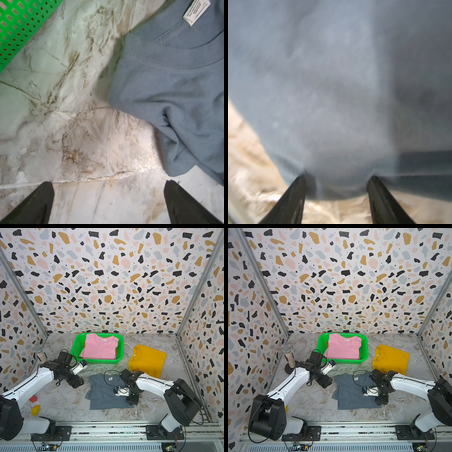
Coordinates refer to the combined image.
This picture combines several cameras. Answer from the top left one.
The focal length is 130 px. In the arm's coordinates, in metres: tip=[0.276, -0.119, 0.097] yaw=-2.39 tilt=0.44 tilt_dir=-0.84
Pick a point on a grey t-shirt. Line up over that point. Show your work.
Grey t-shirt: pixel (204, 87)
Where the gripper would land: (109, 151)
Gap right in the picture ≈ 0.122 m
Gap up in the picture ≈ 0.081 m
Picture right, in the arm's axes = (cos(yaw), sin(yaw)) = (cos(-2.39), sin(-2.39)) = (-0.731, -0.683)
Picture up, in the arm's axes = (-sin(yaw), cos(yaw)) = (0.683, -0.731)
Move = gap right × picture right + gap up × picture up = 0.122 × (-0.731, -0.683) + 0.081 × (0.683, -0.731) = (-0.034, -0.143) m
Goal = tip + move = (0.276, -0.119) + (-0.034, -0.143) = (0.242, -0.262) m
Length of the move = √((-0.034)² + (-0.143)²) = 0.147 m
Already lined up (within 0.02 m)? 0.147 ≥ 0.02, so no
